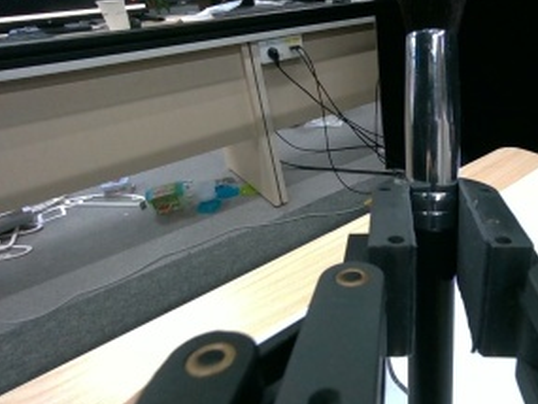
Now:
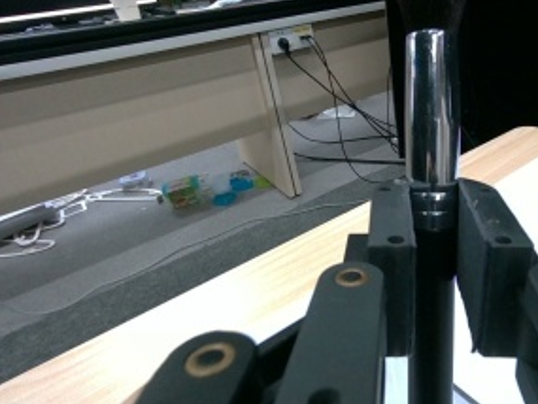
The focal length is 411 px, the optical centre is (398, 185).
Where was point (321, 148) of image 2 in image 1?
[308, 156]
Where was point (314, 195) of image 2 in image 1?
[300, 204]
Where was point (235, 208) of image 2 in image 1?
[219, 216]
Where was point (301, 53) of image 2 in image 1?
[290, 63]
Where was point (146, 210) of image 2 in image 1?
[128, 216]
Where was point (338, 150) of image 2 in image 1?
[325, 159]
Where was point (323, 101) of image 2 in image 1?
[311, 110]
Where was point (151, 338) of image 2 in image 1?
[140, 356]
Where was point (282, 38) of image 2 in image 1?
[271, 48]
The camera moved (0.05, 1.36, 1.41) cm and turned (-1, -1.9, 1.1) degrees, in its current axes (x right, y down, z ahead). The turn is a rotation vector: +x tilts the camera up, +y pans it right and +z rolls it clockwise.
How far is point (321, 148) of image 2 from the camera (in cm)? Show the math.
In image 1: (308, 156)
Lens distortion: small
Without the rotation = (308, 156) rotated by (1, 1.9, -1.1) degrees = (321, 151)
Disparity in y = 151 - 148 = 3 px, too small to triangulate
Depth by eye ≈ 215.6 cm
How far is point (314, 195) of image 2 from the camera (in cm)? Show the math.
In image 1: (300, 204)
Lens distortion: small
Without the rotation = (300, 204) rotated by (1, 1.9, -1.1) degrees = (315, 198)
Disparity in y = 198 - 195 = 3 px, too small to triangulate
Depth by eye ≈ 177.9 cm
